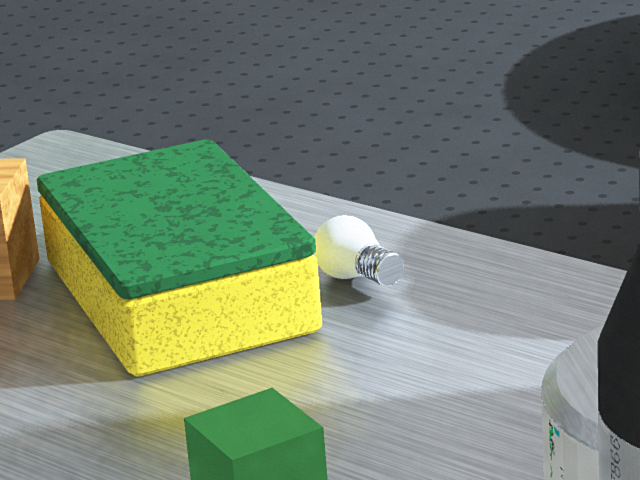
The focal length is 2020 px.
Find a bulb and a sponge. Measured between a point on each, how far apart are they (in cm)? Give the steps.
Bulb: at (355, 252), depth ≈ 67.8 cm
Sponge: at (179, 256), depth ≈ 63.9 cm
Difference in the image plane ≈ 5.6 cm
Depth difference = 67.8 - 63.9 = 3.9 cm
Straight-line distance = √(difference in the image plane² + depth difference²) = √(5.6² + 3.9²) = 6.8 cm
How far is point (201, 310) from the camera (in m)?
0.637
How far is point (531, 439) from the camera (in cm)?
58.8
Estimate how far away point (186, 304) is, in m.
0.635
